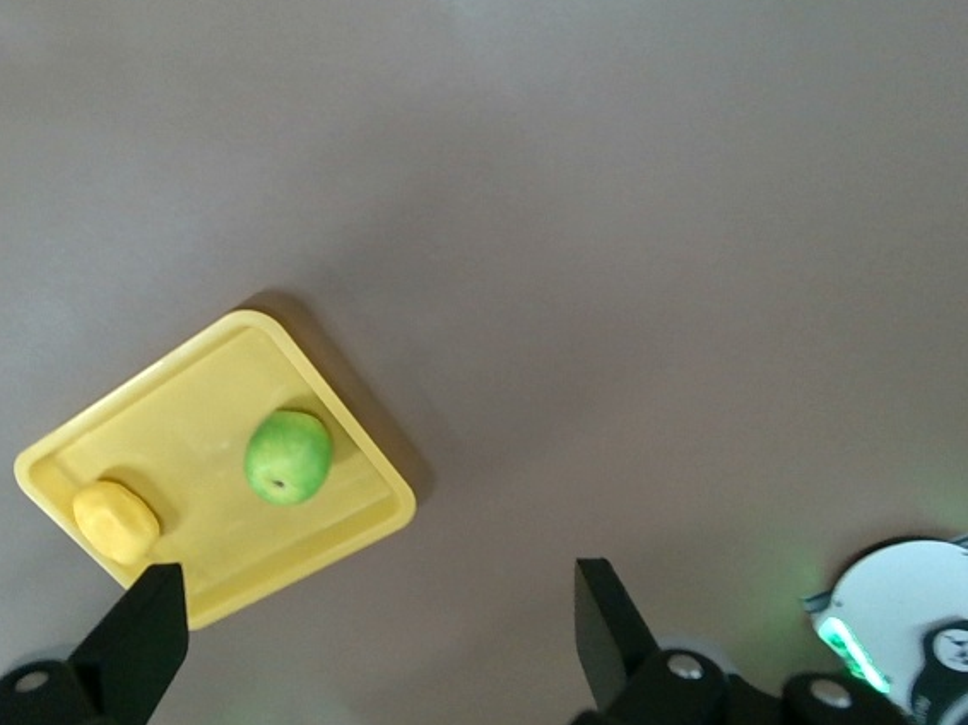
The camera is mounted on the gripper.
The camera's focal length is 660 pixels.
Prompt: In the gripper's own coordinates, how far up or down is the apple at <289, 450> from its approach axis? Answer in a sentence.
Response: Move the gripper 9 centimetres down.

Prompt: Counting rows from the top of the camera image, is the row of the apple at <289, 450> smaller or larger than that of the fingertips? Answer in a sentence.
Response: The row number is smaller for the apple at <289, 450>.

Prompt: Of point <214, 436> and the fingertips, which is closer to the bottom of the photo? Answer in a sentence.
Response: The fingertips are nearer the bottom of the photo than point <214, 436>.

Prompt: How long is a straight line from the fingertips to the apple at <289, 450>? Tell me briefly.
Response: About 43 centimetres from the apple at <289, 450>.

